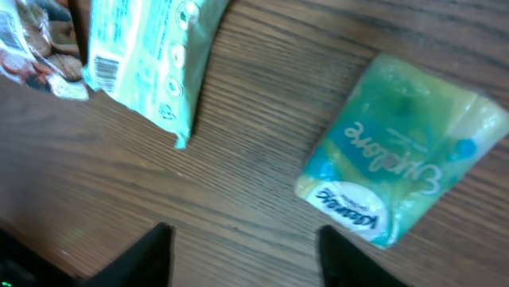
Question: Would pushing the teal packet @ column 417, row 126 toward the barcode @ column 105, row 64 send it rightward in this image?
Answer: No.

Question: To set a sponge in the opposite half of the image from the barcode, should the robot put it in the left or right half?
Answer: Right.

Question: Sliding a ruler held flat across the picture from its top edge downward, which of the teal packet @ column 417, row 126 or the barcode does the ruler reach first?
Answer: The barcode.

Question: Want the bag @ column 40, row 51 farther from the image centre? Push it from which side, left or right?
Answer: Right.

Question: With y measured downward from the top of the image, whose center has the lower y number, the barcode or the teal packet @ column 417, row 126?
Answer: The barcode.

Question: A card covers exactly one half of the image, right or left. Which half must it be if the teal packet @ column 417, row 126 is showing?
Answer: Left.

